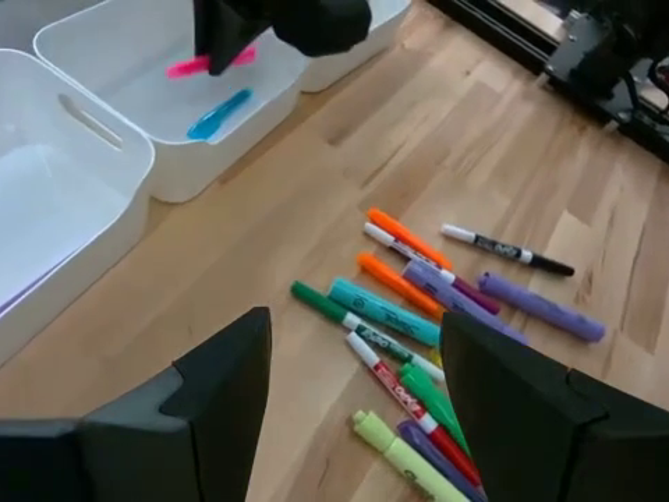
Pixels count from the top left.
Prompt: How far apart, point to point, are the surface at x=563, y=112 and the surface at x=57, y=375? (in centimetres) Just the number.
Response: 62.1

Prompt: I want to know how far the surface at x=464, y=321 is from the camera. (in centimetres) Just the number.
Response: 10.0

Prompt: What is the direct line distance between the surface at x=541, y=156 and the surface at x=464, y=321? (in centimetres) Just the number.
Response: 49.5

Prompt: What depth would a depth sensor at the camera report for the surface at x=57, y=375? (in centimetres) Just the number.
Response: 27.9

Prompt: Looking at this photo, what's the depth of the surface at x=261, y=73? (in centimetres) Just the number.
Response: 44.8

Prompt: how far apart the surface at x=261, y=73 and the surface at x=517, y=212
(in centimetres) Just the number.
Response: 29.7

